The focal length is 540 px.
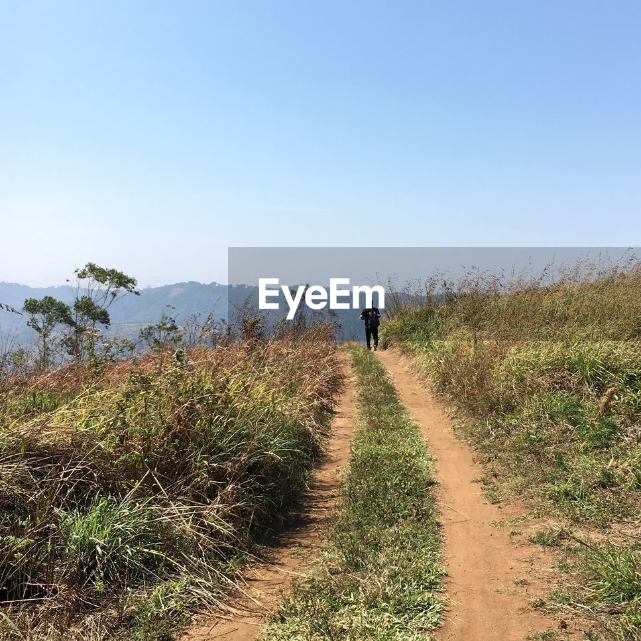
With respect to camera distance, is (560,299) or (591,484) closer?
(591,484)

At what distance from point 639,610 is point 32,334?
15.3 metres

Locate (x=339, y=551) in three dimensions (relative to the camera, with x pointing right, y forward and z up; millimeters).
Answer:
(175, 4841, -2034)

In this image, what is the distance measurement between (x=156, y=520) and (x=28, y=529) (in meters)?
0.95

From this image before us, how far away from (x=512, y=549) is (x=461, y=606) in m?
1.07

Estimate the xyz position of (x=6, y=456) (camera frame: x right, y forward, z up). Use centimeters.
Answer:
(-262, 476, -114)

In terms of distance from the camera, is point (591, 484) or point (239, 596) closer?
point (239, 596)

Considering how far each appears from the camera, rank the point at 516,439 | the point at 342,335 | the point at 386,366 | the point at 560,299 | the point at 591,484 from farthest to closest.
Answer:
the point at 342,335 → the point at 386,366 → the point at 560,299 → the point at 516,439 → the point at 591,484

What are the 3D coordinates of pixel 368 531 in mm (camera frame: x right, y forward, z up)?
(469, 5157, -1991)

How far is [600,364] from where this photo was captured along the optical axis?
8.14m

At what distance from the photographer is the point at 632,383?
25.3 ft

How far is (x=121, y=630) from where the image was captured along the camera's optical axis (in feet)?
12.6

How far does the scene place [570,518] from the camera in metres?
5.08

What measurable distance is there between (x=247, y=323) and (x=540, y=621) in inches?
332

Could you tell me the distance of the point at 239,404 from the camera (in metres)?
6.57

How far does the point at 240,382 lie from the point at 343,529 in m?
2.56

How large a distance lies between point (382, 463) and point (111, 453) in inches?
137

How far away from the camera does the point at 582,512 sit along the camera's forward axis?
511cm

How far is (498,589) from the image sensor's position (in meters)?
4.15

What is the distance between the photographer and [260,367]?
8923 mm

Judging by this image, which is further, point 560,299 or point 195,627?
point 560,299

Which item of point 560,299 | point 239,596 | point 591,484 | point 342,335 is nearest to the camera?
point 239,596

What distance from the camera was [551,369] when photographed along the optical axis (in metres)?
8.65
